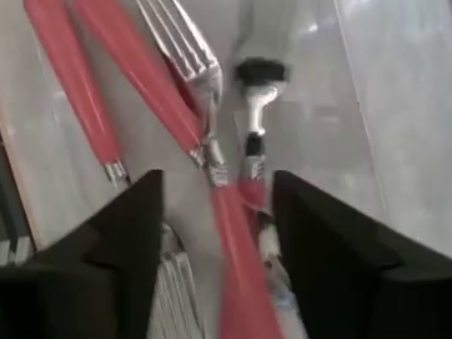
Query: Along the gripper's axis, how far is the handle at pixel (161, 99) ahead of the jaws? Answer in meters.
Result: 0.056 m.
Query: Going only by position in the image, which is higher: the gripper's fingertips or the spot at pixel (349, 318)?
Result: The gripper's fingertips are higher in the image.
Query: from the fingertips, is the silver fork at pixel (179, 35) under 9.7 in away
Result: Yes
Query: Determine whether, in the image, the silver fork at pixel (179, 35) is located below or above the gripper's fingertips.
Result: The silver fork at pixel (179, 35) appears above the gripper's fingertips in the image.
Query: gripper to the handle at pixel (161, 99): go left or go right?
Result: Easy: left.
